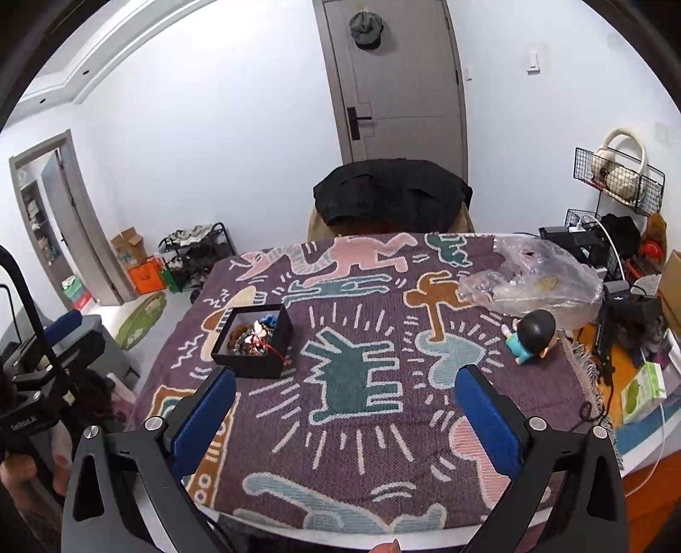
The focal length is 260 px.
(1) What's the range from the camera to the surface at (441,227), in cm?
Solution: 70.7 cm
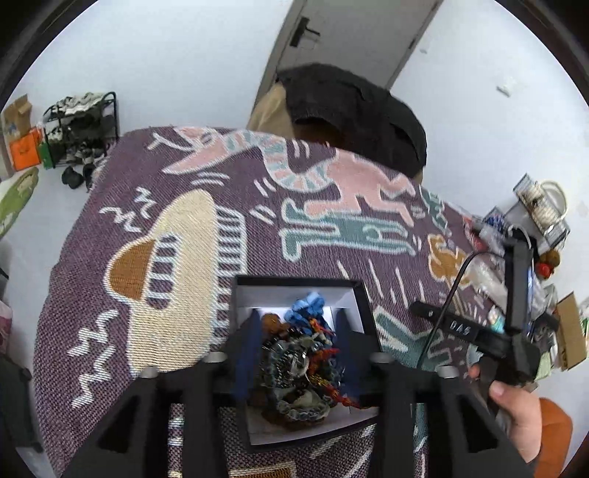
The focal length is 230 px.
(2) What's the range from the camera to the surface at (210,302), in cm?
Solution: 18.6 cm
